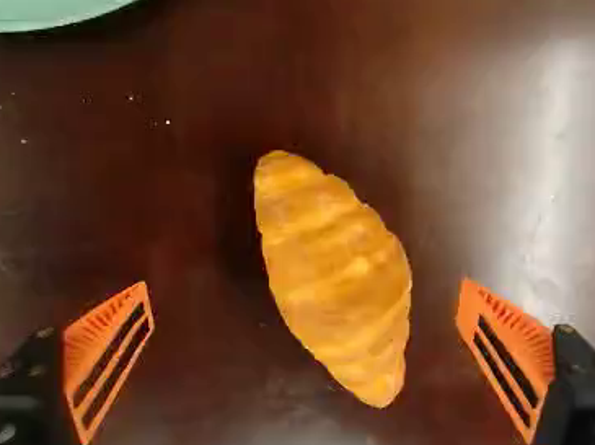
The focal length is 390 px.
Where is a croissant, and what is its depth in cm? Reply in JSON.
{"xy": [338, 268], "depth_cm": 17.2}
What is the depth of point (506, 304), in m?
0.15
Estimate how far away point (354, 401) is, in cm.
23.4
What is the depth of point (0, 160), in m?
0.18
